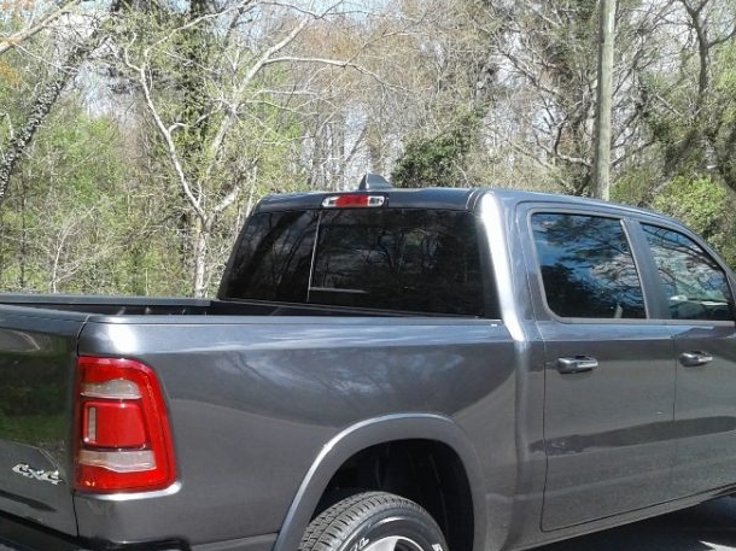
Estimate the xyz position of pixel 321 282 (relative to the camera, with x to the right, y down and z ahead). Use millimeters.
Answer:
(-219, 35, 4725)

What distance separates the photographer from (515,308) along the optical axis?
13.5 ft

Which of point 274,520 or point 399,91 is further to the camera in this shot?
point 399,91

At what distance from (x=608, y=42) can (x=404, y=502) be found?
11649mm

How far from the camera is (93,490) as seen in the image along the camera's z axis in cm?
283

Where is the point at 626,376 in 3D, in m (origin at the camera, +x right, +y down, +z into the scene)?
(1.15, 0.45, 4.52)

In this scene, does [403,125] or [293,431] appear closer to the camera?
[293,431]

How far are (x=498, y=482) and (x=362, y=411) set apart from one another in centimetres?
81

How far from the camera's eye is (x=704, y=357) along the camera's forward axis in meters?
5.02

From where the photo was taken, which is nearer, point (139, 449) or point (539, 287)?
point (139, 449)

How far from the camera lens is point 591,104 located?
2820 centimetres

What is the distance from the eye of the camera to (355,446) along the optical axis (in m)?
3.36

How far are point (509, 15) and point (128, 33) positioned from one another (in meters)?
14.8

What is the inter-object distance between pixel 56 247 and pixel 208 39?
8.60 meters

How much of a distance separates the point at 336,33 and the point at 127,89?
388cm

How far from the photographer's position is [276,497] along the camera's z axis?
314 centimetres

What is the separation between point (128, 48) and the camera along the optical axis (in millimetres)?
16338

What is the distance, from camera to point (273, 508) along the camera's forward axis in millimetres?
3132

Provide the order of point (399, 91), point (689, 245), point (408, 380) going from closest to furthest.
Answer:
point (408, 380) < point (689, 245) < point (399, 91)

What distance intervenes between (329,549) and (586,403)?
1526 mm

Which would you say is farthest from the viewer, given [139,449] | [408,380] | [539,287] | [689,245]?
[689,245]

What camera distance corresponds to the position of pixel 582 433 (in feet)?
14.0

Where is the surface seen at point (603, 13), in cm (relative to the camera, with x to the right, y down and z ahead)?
(316, -352, 1395)
